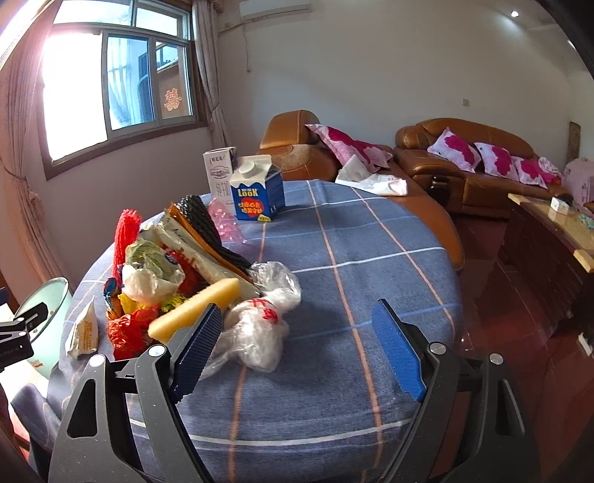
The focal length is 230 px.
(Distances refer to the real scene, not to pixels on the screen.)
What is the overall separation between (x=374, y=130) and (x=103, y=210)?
256.1 cm

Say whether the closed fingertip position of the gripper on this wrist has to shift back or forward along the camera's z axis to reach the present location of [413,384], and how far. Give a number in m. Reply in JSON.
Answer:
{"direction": "back", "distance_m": 0.069}

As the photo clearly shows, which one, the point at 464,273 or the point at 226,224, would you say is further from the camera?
the point at 464,273

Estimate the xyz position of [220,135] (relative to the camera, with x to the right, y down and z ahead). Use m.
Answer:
(-0.795, -1.173, 2.204)

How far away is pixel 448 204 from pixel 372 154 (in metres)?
0.731

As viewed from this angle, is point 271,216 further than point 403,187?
No

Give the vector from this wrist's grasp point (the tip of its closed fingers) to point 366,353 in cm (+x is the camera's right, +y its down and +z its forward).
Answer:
(5.2, 4.4, 2.0)

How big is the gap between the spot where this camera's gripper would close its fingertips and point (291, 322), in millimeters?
71

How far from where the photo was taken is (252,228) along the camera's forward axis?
361 millimetres

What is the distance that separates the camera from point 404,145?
76.05 inches

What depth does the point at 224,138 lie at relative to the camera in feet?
7.381

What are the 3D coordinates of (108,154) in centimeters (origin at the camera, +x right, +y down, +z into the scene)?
(-119.9, -57.4, 103.4)

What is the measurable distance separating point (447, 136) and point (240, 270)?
233.1 centimetres

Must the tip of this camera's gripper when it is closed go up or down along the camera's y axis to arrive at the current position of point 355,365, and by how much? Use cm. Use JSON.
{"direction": "down", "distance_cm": 4.9}

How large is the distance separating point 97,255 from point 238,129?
200.4cm

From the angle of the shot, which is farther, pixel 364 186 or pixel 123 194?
pixel 123 194

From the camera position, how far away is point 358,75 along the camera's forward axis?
1.882 meters

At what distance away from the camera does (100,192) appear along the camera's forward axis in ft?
3.356

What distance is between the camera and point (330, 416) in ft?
0.360

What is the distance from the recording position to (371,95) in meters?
1.974

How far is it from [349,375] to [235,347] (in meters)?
0.081

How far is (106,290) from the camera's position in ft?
0.663

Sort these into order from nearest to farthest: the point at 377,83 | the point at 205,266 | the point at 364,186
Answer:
the point at 205,266 → the point at 364,186 → the point at 377,83

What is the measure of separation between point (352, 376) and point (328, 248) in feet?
0.586

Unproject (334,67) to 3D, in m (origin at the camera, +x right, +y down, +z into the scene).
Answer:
(0.433, -1.868, 1.884)

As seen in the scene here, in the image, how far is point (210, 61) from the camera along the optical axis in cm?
175.0

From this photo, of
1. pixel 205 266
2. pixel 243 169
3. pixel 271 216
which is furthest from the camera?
pixel 271 216
